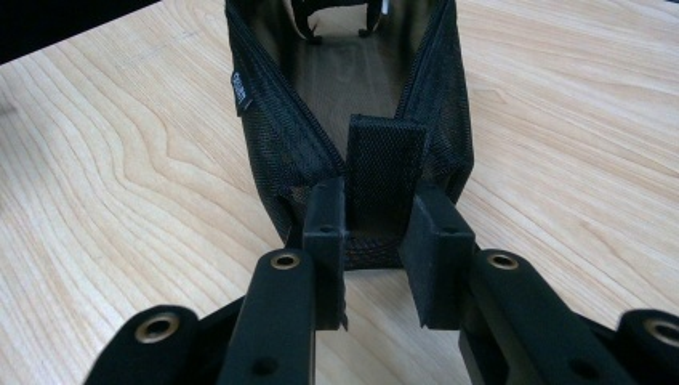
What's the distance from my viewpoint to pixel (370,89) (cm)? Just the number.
22.3
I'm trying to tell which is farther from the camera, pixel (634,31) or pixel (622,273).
pixel (634,31)
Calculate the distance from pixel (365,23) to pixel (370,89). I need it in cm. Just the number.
7.4
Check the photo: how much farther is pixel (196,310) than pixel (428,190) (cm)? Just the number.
4.9
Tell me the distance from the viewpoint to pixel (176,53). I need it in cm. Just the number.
27.2
